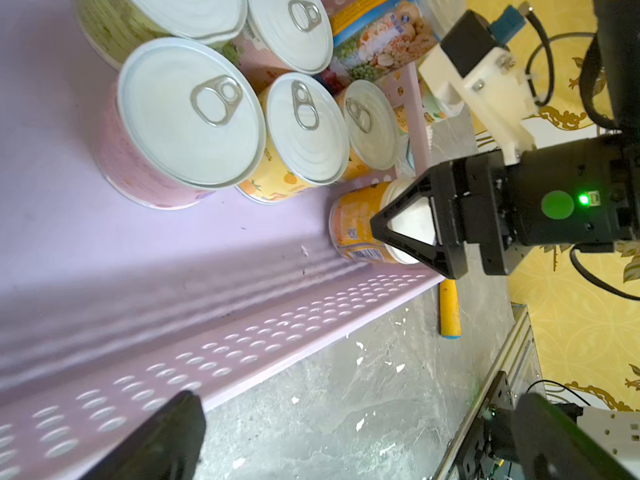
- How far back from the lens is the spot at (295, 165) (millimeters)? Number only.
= 217
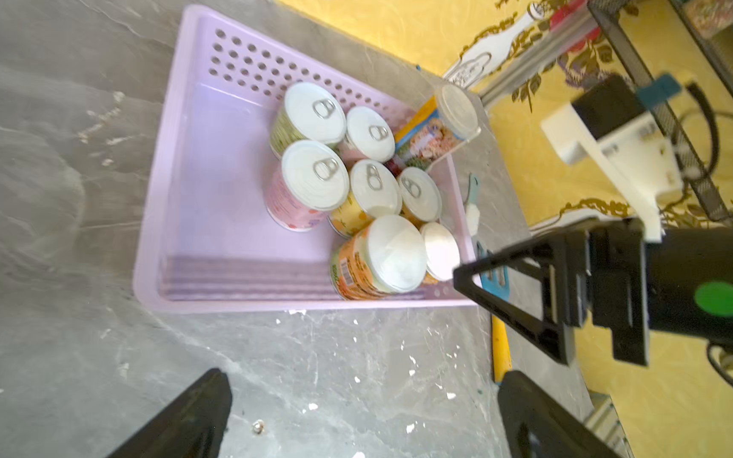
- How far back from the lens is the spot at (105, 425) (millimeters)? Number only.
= 193
